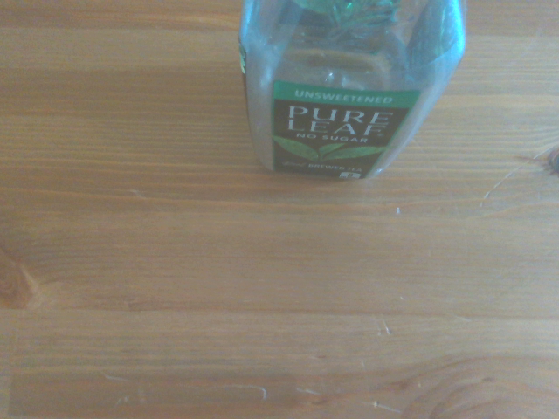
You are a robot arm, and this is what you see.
How far from the camera would you say the bottle at 349,96 is? I need it in inches. It may not be in the frame, in which case answer "N/A".
~6.6 in
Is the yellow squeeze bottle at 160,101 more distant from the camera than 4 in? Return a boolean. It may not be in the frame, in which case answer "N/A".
N/A
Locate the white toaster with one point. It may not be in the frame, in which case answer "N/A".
N/A
